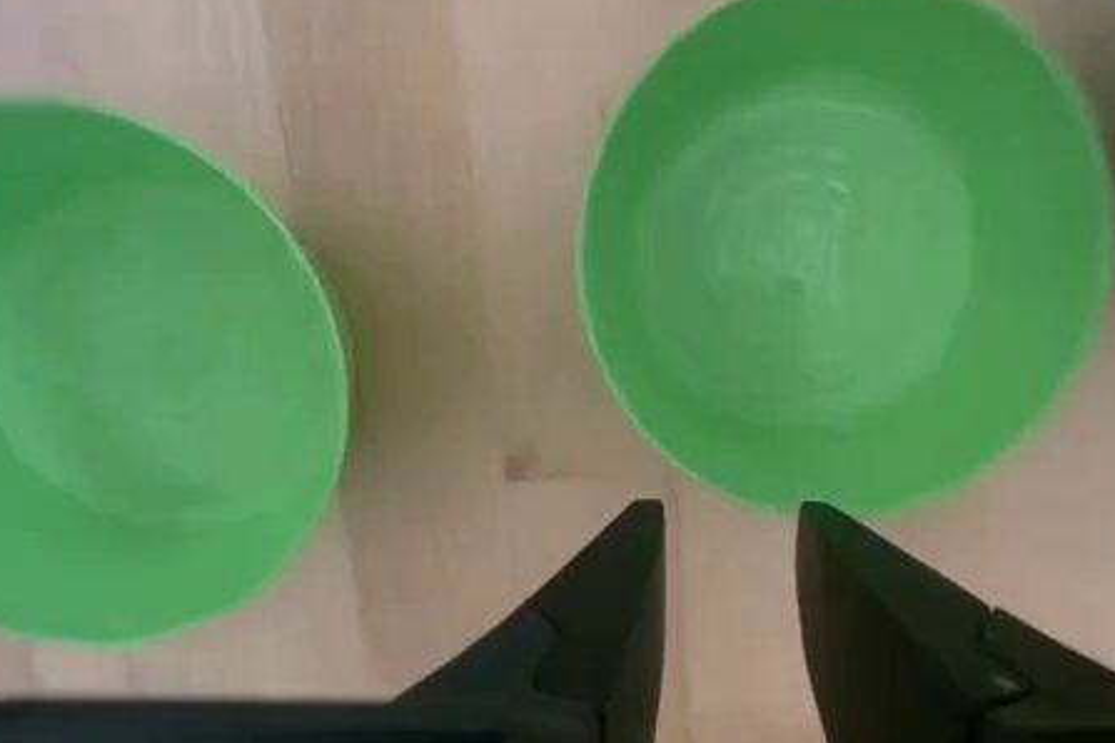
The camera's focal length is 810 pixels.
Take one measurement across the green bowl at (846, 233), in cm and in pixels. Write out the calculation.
Physical size ≈ 11.9 cm
Edge pixels: (644, 429), (1041, 55)
Apparent size = √((1041 − 644)² + (429 − 55)²) = 545 px
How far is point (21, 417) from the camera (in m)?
0.213
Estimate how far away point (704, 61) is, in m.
0.183
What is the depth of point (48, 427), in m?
0.215
